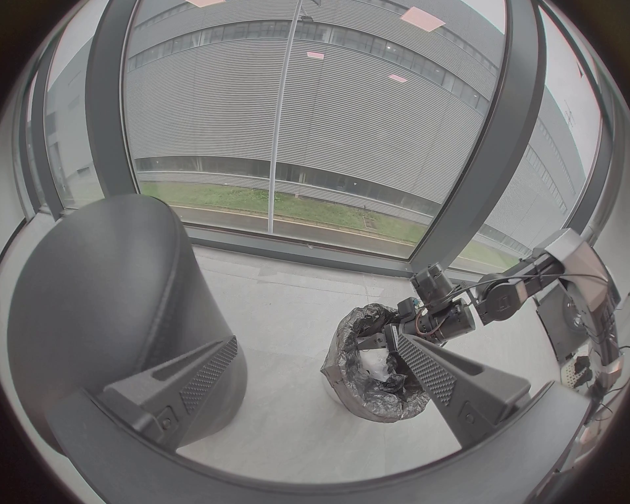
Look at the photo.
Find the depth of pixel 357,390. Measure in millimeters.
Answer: It's roughly 232 mm from the lens.
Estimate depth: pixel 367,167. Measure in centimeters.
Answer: Looks like 53.9 cm.
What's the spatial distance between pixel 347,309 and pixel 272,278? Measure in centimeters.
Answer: approx 31.2 cm
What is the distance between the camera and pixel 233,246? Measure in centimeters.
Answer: Looks like 69.1 cm.
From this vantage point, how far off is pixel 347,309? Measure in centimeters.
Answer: It's 61.8 cm away.
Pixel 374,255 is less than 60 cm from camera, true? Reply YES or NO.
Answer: NO.
